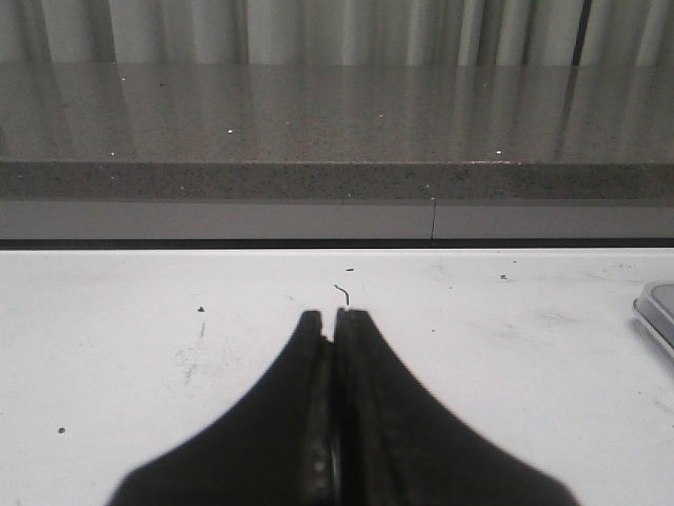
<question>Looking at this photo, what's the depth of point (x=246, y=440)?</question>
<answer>0.068m</answer>
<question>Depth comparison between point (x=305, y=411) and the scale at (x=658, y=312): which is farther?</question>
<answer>The scale at (x=658, y=312)</answer>
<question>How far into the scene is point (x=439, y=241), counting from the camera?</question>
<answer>0.556m</answer>
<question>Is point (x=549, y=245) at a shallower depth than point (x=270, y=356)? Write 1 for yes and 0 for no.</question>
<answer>0</answer>
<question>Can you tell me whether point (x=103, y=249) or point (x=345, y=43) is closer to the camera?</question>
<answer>Point (x=103, y=249)</answer>
